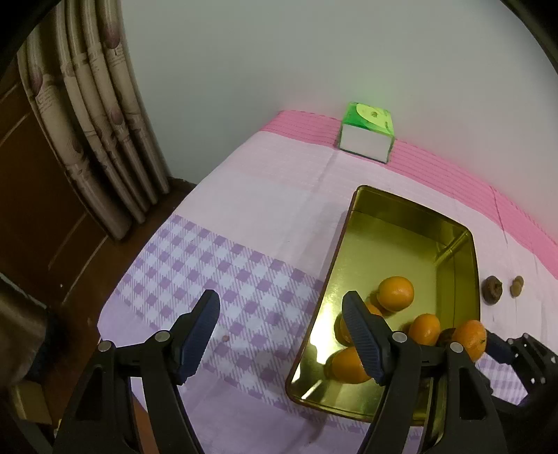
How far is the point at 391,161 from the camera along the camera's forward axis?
0.348 metres

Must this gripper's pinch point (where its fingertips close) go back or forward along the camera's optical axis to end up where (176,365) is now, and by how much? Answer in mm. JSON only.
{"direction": "back", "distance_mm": 69}

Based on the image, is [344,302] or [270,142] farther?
[270,142]

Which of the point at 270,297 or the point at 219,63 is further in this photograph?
the point at 219,63

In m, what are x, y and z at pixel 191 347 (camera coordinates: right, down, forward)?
(-0.035, 0.043, 0.072)

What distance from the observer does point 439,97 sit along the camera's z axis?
273 millimetres

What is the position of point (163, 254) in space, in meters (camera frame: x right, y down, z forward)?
(-0.142, 0.020, 0.237)

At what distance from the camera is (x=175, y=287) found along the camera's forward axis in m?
0.215

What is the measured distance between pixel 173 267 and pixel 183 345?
7.16 inches

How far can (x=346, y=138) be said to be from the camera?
336 mm

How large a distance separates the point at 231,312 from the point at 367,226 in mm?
188

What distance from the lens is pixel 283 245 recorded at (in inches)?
9.53

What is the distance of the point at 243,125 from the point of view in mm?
565

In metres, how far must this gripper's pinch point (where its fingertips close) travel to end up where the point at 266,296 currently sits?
0.082

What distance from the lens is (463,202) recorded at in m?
0.292

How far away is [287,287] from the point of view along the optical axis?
214 mm

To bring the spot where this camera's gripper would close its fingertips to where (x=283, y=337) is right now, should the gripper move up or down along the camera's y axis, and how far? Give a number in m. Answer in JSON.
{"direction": "down", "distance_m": 0.058}

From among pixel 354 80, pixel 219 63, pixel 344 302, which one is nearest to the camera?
pixel 344 302

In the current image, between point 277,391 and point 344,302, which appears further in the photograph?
point 277,391

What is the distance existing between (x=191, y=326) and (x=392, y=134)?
0.380 meters

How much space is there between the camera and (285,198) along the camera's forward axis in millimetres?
286

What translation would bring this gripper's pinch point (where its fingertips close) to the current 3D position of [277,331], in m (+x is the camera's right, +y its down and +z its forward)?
(-0.002, 0.053, 0.059)

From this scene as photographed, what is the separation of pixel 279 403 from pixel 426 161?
1.575 feet

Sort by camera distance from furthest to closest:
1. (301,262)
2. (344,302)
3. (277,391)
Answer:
(301,262) → (277,391) → (344,302)

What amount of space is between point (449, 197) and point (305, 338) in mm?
357

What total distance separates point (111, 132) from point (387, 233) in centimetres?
94.8

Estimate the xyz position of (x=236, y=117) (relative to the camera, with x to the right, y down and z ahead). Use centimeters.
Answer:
(-12.5, -34.8, 55.0)
